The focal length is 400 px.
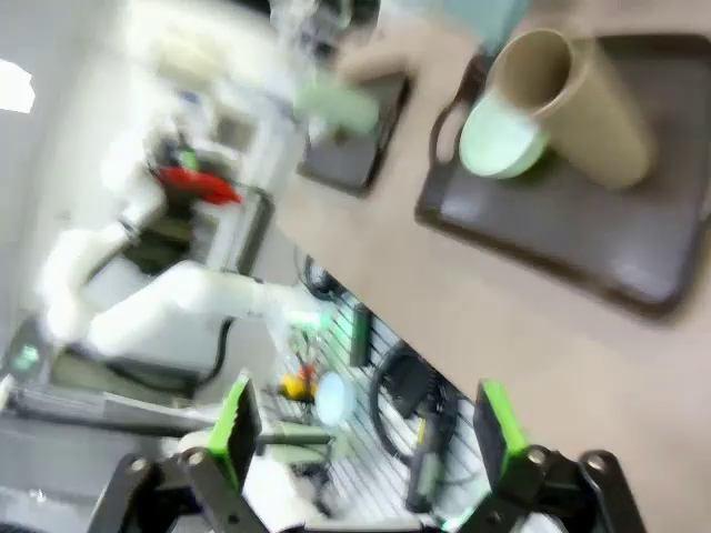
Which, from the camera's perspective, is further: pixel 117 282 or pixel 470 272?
pixel 117 282

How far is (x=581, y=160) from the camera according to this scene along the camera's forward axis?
304 millimetres

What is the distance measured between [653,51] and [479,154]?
243mm

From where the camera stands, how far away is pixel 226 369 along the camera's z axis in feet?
13.169

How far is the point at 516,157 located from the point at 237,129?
4.007m

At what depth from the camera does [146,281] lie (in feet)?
12.575

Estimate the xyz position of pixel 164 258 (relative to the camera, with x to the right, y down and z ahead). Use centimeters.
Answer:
(-199.3, -18.4, 376.7)

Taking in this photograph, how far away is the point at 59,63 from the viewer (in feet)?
7.666

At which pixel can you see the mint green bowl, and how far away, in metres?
[500, 138], 0.426 metres

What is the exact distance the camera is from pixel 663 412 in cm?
25.6

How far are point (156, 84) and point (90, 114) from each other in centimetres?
70.6

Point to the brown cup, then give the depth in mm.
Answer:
[572, 100], 234 mm

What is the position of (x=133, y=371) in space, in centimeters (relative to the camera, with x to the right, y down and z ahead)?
(-292.2, 122.5, 452.3)

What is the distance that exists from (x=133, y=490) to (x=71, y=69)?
4.154 m

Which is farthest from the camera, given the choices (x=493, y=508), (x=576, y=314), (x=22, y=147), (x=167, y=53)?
(x=167, y=53)

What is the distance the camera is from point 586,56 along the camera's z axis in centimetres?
21.4

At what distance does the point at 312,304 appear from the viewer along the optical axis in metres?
1.055

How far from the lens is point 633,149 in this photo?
28.4 centimetres

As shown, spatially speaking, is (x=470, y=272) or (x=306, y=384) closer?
(x=470, y=272)
